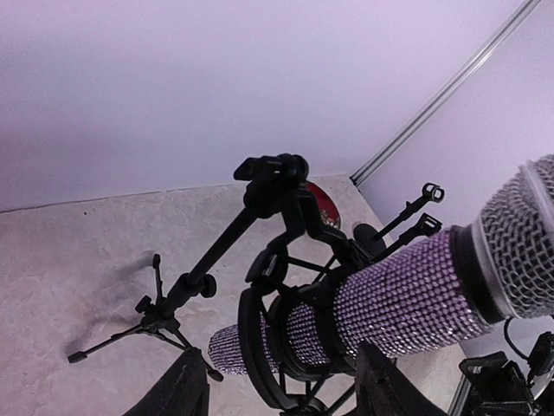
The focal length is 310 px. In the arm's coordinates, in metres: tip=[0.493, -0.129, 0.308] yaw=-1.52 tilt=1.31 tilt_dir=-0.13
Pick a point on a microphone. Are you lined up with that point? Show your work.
Microphone: pixel (435, 295)
Going straight down, the gripper lands at: (259, 369)
Offset right in the picture ≈ 0.032 m
Offset up in the picture ≈ 0.011 m
Picture right, in the arm's axes = (cos(yaw), sin(yaw)) = (cos(-1.52), sin(-1.52)) = (0.051, -0.999)
Picture up, in the arm's axes = (-sin(yaw), cos(yaw)) = (0.999, 0.051)
Move = offset right * picture right + offset up * picture up = 0.032 * (0.051, -0.999) + 0.011 * (0.999, 0.051) = (0.013, -0.031) m
Goal = tip + move = (0.493, -0.129) + (0.013, -0.031) = (0.506, -0.160) m
Distance to move = sqrt(0.013^2 + (-0.031)^2) = 0.034 m
Lined up (within 0.02 m)? 0.034 >= 0.02, so no
